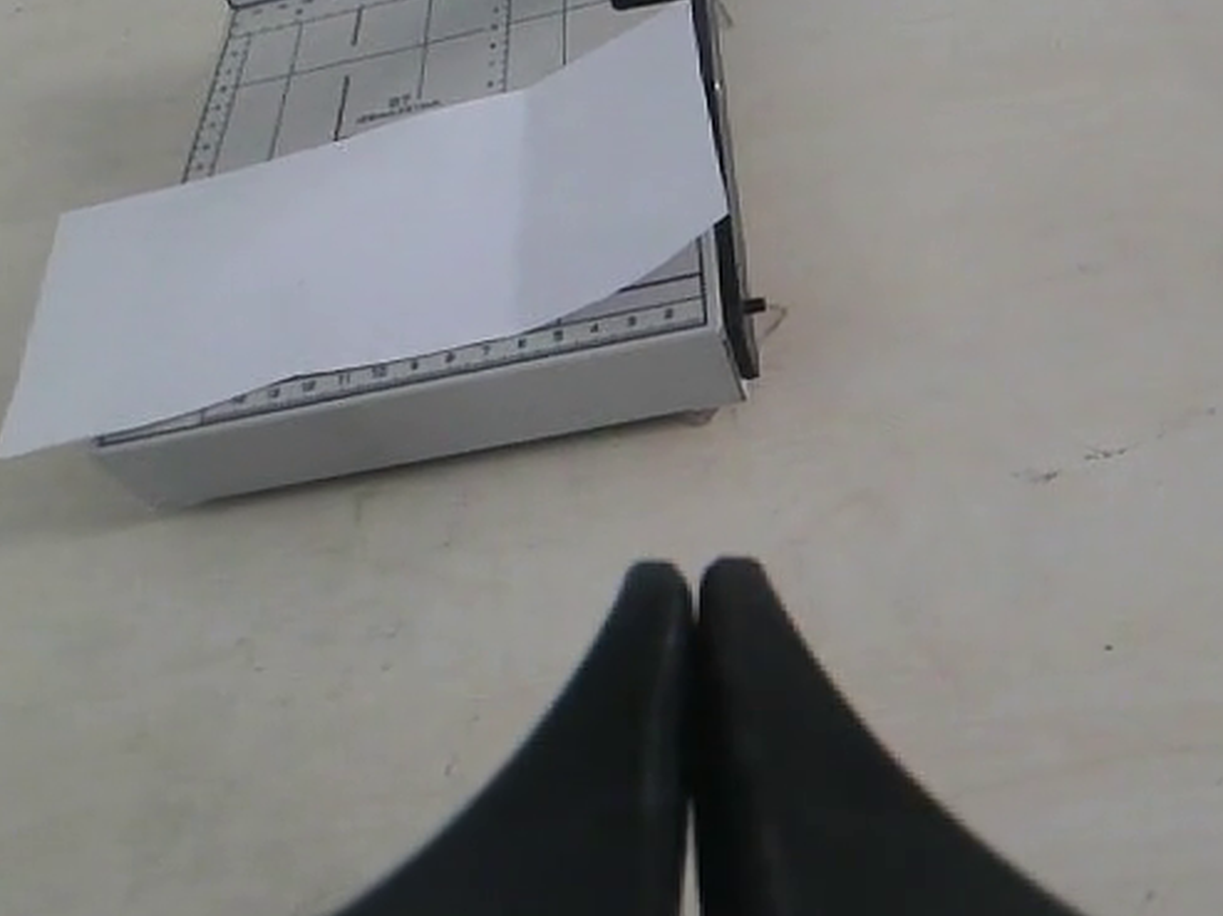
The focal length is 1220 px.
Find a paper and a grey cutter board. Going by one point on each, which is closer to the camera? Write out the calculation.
Paper: at (462, 224), depth ≈ 35.9 cm
Grey cutter board: at (363, 31), depth ≈ 43.7 cm
Depths: 35.9 < 43.7
Closer to the camera: paper
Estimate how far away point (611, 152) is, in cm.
36.1
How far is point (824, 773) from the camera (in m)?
0.08
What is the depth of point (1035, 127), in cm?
38.1
